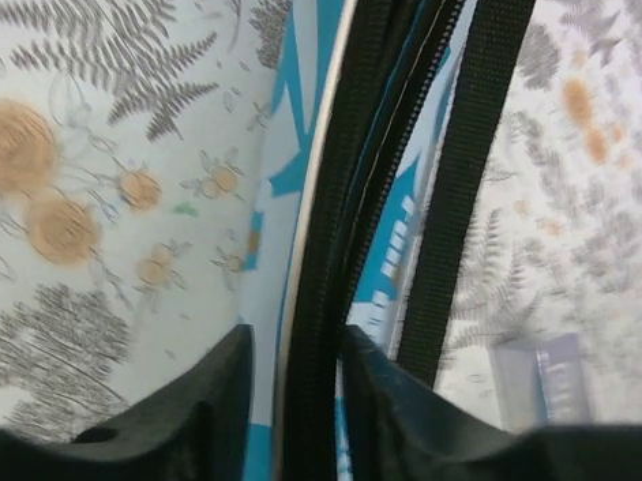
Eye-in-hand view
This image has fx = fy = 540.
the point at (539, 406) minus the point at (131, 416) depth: 10 in
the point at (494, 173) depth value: 15 in
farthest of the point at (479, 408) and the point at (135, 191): The point at (479, 408)
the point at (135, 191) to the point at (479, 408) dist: 10 in
